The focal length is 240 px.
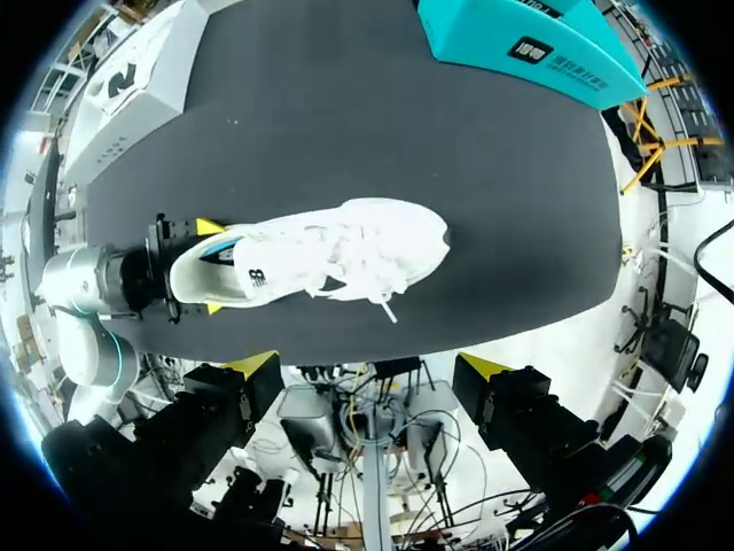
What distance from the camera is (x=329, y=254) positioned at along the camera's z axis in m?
0.20

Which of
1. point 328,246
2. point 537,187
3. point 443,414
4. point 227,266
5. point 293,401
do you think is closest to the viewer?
point 328,246

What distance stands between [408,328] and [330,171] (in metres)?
0.22

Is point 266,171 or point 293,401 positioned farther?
point 293,401

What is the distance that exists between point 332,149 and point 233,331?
0.925 ft

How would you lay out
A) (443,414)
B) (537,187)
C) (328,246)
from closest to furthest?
(328,246), (537,187), (443,414)

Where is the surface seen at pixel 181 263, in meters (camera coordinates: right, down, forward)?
(-0.178, -0.007, 0.181)

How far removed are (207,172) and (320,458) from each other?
112.3cm

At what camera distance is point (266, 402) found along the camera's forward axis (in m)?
0.09

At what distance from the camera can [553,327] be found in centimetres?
116.0

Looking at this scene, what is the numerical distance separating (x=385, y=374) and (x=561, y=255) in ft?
2.95

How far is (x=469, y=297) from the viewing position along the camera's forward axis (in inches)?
11.89

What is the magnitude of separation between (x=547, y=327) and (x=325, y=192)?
150.8 cm

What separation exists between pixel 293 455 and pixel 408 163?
1844 mm

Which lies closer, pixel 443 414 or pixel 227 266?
pixel 227 266

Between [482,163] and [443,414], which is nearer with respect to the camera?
[482,163]

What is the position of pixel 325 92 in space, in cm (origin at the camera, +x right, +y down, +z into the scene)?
(-5.7, -23.2, 25.1)

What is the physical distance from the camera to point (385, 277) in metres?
0.22

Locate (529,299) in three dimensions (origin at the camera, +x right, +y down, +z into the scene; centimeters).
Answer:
(23.9, 4.2, 30.5)

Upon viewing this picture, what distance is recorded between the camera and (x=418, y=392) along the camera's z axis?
961mm

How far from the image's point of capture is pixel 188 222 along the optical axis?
0.763 ft

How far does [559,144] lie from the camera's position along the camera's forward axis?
0.26 meters

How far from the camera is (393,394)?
1.03 metres
